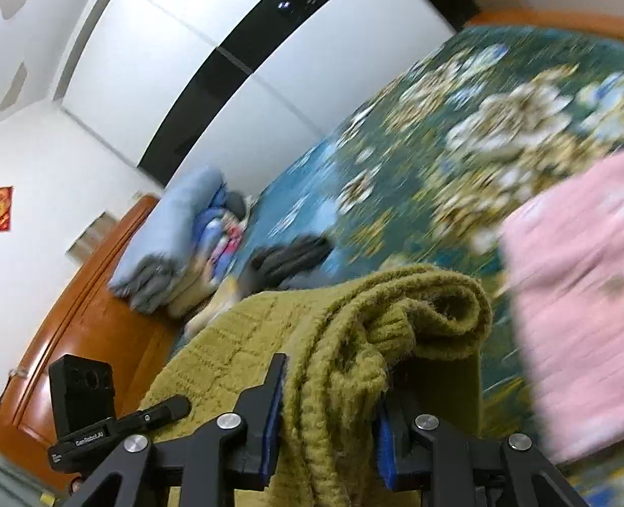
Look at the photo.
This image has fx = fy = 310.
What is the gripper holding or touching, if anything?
An olive-green knitted garment
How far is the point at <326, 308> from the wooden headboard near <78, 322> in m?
Estimated: 1.51 m.
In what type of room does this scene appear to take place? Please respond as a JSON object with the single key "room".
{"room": "bedroom"}
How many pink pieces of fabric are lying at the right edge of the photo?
There is one pink piece of fabric at the right edge of the photo.
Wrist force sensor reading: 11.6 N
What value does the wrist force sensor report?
The wrist force sensor reports 11.6 N.
